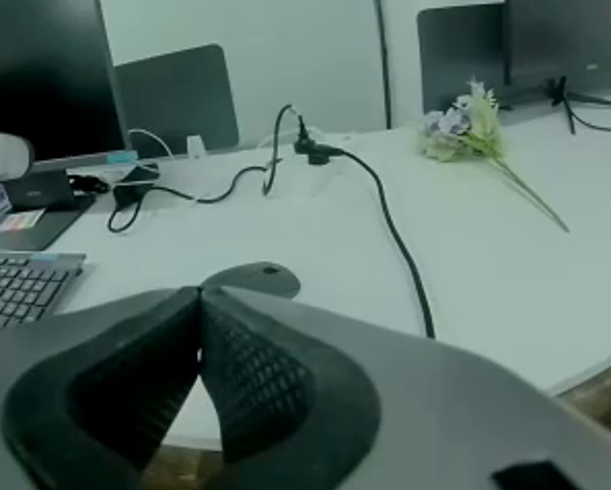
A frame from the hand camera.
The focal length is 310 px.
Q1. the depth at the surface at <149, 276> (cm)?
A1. About 34.5 cm.

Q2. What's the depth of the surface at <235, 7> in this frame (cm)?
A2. About 68.0 cm.

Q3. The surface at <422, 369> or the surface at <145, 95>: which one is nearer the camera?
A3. The surface at <422, 369>.

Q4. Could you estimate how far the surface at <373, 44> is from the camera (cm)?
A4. About 79.4 cm.

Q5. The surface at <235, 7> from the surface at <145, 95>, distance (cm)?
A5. About 40.6 cm.

